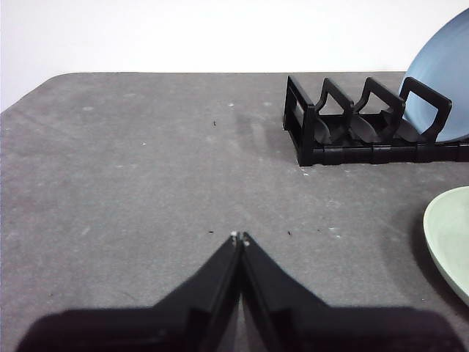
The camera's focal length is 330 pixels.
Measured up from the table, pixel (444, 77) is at 2.9in.
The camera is 8.4in above the table.
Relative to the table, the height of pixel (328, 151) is 0.7in.
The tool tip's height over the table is 4.6in.
